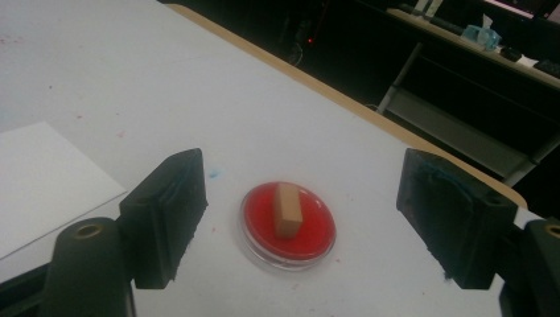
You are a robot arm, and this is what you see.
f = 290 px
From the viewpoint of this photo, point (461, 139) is 151.8 cm away.
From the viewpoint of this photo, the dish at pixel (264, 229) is 21.3 cm away.
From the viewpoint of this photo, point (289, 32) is 179.3 cm away.
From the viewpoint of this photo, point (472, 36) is 109.5 cm away.
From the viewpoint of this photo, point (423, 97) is 154.1 cm away.
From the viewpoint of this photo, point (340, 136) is 38.2 cm away.
